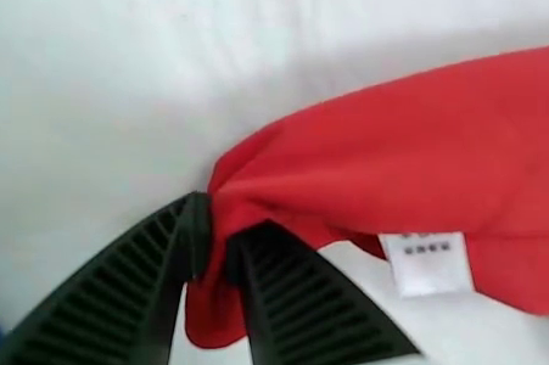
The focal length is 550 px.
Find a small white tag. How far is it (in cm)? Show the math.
Position in the image: (431, 265)
Opposite edges: (391, 266), (467, 259)
Size in pixels = sqrt((467 - 391)^2 + (266 - 259)^2) = 76 px
Actual size: about 1.8 cm
Depth = focal length * actual size / size in pixels = 550 * 1.8 / 76 = 13.0 cm
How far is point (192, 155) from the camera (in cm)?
14.2
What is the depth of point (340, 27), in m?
0.13
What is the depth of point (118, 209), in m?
0.15
